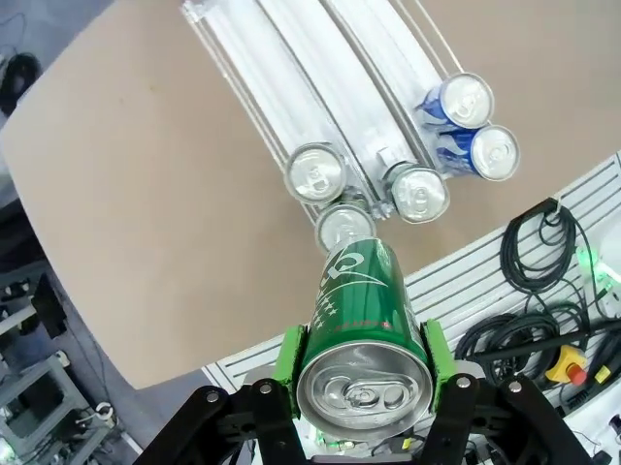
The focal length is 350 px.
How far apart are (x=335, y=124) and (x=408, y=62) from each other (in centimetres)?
12.5

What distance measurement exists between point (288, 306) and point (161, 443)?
416 mm

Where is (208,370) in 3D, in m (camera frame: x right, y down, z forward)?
(-0.225, 0.296, 0.713)

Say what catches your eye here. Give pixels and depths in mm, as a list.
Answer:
- green can (362,315): 123 mm

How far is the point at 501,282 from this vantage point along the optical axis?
0.60m

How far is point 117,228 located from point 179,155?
0.16 metres

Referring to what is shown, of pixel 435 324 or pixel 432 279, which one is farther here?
pixel 432 279

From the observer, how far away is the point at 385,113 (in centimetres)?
40.9

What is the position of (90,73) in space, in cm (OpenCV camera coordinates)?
(-34.8, -25.8, 43.7)

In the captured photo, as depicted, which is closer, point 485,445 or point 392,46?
point 392,46

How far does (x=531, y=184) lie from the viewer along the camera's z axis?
41.6cm

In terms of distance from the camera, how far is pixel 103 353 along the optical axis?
170.0 cm

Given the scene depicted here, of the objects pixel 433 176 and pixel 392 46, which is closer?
pixel 433 176

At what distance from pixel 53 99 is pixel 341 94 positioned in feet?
1.58

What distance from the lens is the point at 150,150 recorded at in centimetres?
45.9

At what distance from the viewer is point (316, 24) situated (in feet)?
1.28

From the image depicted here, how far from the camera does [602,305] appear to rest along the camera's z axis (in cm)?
55.0

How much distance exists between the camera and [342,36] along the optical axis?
1.281 ft
